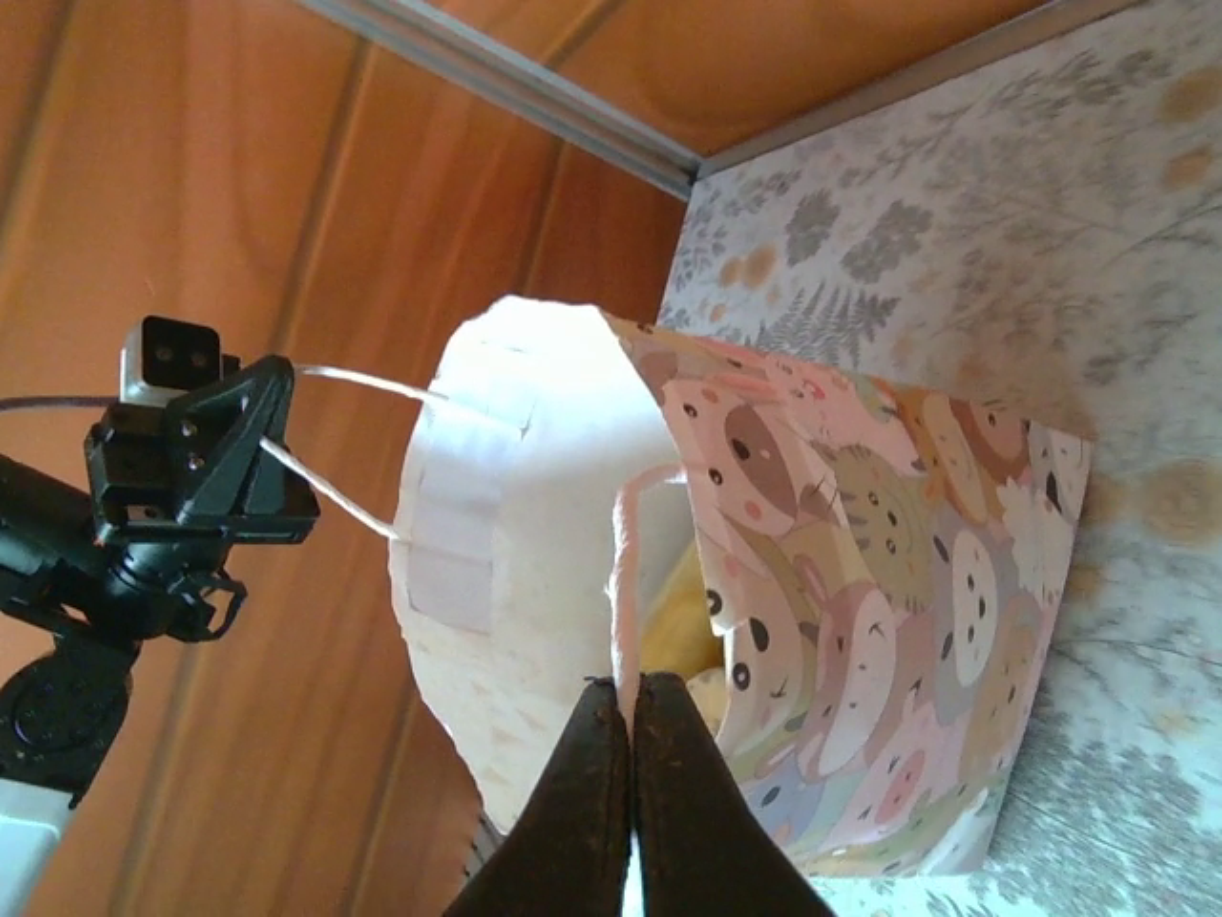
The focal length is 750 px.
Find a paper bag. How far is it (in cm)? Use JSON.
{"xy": [884, 526], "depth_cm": 21.7}
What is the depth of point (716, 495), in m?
0.17
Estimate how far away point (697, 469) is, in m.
0.17
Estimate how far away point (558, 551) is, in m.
0.31
